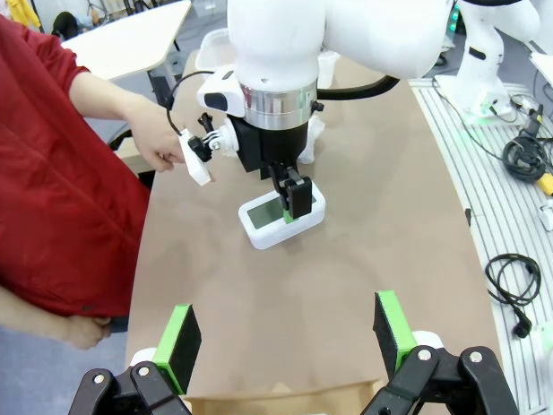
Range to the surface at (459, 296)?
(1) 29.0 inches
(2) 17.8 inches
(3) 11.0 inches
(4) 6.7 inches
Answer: 2
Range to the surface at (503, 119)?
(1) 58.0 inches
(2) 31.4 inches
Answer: 2
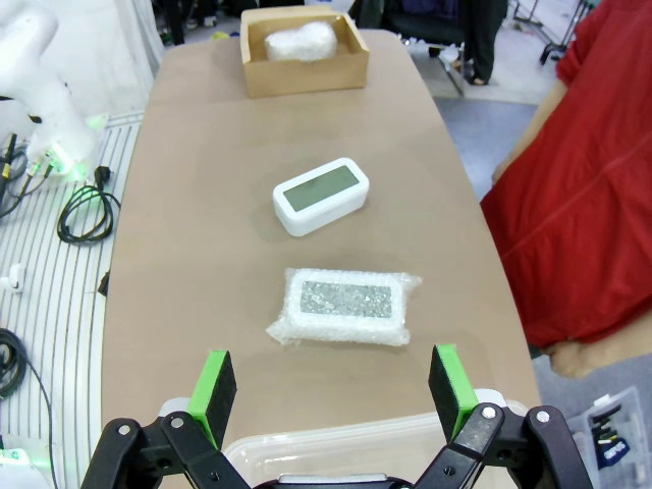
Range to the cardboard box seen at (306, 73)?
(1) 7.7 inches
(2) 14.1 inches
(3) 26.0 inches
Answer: 3
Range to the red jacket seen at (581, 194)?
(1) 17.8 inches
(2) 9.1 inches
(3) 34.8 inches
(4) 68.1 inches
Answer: 1
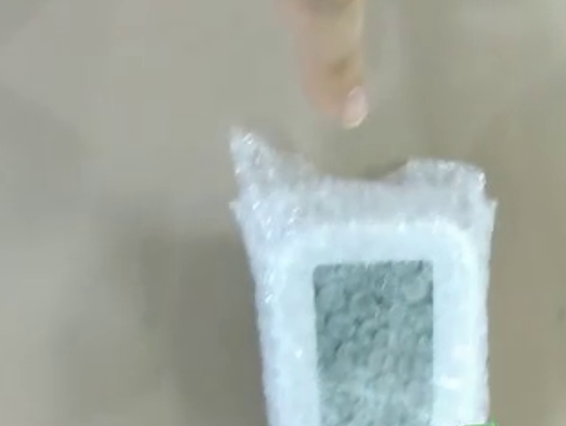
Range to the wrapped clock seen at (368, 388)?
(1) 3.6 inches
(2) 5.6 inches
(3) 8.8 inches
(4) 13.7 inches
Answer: 3
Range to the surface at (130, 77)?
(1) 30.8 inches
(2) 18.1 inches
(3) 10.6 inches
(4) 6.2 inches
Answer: 3
